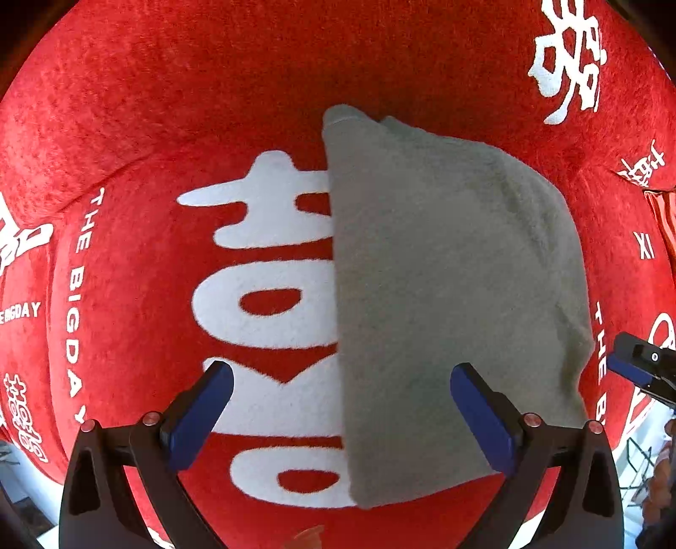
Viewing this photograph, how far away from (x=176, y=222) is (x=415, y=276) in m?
0.214

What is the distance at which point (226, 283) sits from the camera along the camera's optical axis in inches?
7.54

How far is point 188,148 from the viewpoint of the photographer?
0.735 feet

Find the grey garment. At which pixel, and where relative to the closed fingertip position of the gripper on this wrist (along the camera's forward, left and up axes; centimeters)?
(448, 304), offset (1.2, -6.5, 2.3)

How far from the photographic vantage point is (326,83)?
168 millimetres

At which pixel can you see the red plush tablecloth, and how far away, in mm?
[140, 139], 175 mm

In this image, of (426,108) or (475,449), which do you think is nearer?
(475,449)

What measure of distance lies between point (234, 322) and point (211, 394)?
10.1 cm

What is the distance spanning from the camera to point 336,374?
172mm

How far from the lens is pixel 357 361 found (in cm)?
14.1

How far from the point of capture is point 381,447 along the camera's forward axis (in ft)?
0.420

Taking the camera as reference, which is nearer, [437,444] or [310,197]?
[437,444]

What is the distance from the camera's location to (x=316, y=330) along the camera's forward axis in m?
0.181

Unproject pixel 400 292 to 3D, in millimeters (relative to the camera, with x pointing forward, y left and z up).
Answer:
(145, -35, -5)

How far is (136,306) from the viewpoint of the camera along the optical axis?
18.9cm

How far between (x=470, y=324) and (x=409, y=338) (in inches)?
1.57

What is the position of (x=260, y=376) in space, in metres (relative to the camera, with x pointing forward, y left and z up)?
(0.172, 0.055, -0.066)

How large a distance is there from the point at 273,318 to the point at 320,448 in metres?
0.101
